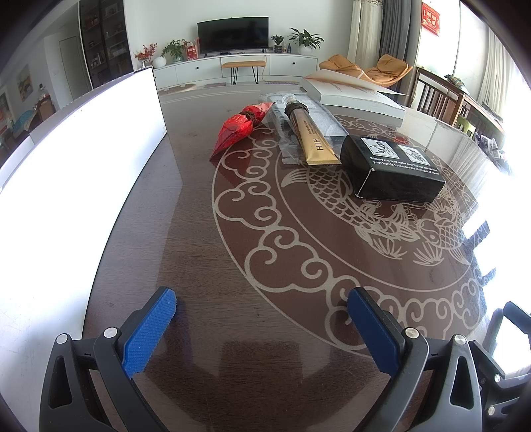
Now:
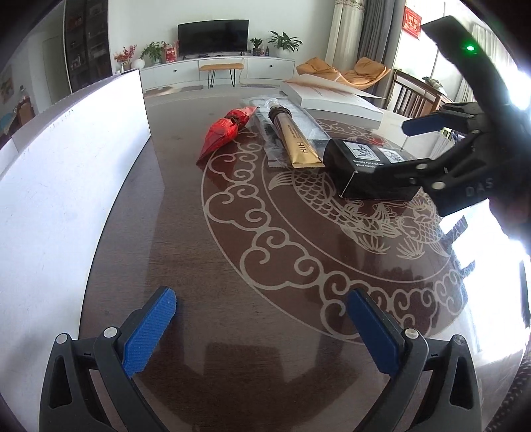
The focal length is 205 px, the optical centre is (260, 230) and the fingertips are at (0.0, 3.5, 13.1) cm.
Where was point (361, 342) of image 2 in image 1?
[366, 351]
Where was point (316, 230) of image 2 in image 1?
[328, 231]
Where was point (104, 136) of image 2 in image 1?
[115, 133]
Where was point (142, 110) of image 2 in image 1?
[156, 107]
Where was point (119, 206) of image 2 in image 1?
[131, 201]
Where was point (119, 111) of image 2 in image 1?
[131, 109]
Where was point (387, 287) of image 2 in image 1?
[400, 296]
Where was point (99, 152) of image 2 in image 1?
[110, 149]
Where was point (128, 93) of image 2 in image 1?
[142, 91]
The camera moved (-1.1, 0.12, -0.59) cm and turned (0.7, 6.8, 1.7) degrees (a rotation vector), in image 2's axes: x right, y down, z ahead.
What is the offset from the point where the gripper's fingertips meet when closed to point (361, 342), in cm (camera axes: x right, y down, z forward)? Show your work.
In image 1: (366, 351)
Lens distortion: too large to triangulate
Estimated depth ≈ 10.4 cm
Right of the camera ≈ 6.4 cm
Down from the camera ≈ 7.1 cm
Offset = (right, down, depth) − fingertips = (6.4, 7.1, 10.4) − (0.0, 3.5, 13.1) = (6.4, 3.6, -2.7) cm
Between the fingers? no
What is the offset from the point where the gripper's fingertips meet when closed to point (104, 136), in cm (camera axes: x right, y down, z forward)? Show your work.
In image 1: (115, 133)
Lens distortion: too large to triangulate
Estimated depth ≈ 12.4 cm
Right of the camera ≈ -13.5 cm
Down from the camera ≈ -8.1 cm
Offset = (right, down, depth) − fingertips = (-13.5, -8.1, 12.4) − (0.0, 3.5, 13.1) = (-13.5, -11.6, -0.7) cm
Between the fingers? no
